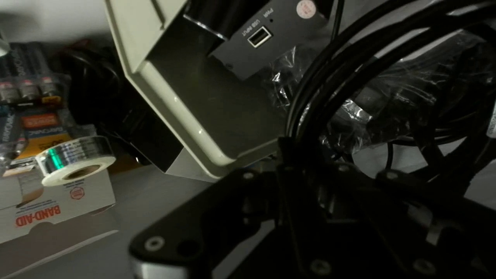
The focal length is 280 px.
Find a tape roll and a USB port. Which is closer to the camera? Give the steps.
Tape roll: at (75, 158), depth ≈ 24.4 cm
USB port: at (259, 36), depth ≈ 16.9 cm
Compare the depths: 16.9 < 24.4
Closer: USB port
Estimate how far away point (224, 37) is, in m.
0.164
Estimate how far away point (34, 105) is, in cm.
24.6
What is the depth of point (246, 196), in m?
0.114
